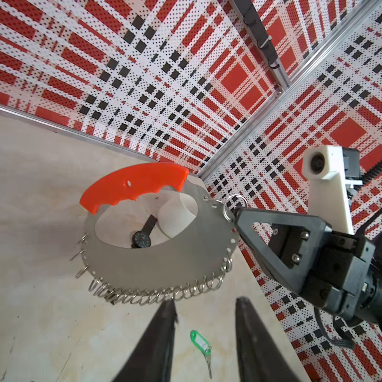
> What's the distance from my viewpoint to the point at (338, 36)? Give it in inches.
25.6 in
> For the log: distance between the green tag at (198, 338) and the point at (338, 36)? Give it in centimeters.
88.6 cm
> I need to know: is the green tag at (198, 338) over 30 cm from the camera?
yes
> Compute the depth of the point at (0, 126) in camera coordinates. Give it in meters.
0.410 m
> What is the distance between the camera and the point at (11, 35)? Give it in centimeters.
40.4 cm
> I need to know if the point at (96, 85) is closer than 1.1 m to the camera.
yes
